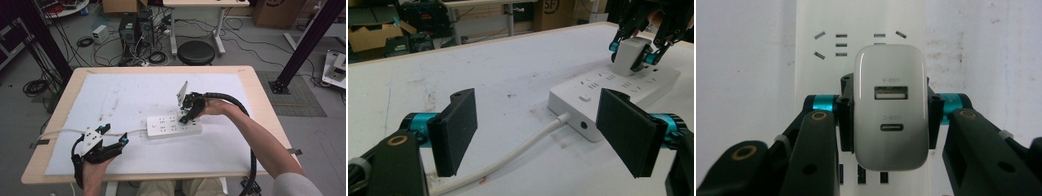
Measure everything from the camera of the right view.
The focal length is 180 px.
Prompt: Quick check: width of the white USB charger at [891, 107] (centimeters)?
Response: I'd estimate 3.3 centimeters.

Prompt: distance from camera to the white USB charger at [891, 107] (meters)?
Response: Depth: 0.079 meters.

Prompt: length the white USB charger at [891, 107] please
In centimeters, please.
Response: Around 5.8 centimeters long.

